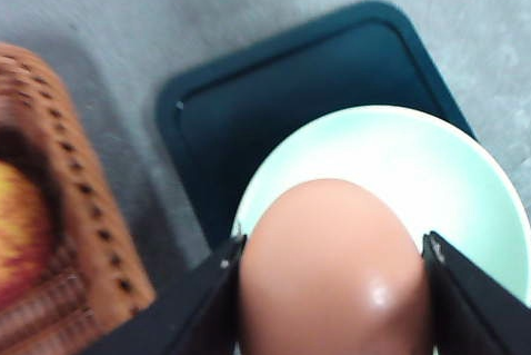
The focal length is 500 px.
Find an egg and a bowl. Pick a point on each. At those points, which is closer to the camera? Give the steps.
Egg: pixel (334, 289), depth ≈ 9.8 cm
Bowl: pixel (449, 184), depth ≈ 26.5 cm
Depths: 9.8 < 26.5
Closer to the camera: egg
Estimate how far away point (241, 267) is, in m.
0.11
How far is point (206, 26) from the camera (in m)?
0.31
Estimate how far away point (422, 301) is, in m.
0.11
